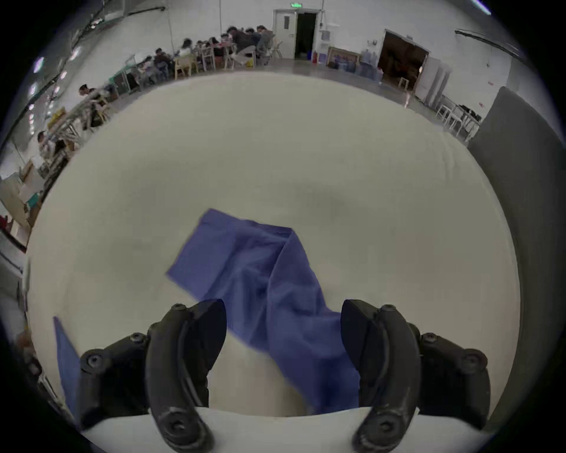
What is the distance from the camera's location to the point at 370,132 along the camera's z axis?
0.291 metres

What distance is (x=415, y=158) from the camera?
0.873 feet

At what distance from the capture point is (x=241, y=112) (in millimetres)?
304

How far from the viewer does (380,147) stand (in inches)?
10.47

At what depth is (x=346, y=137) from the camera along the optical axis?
268 millimetres

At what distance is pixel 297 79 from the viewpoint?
1.568ft

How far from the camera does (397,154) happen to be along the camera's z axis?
26.2 cm

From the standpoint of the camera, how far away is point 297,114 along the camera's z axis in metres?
0.301
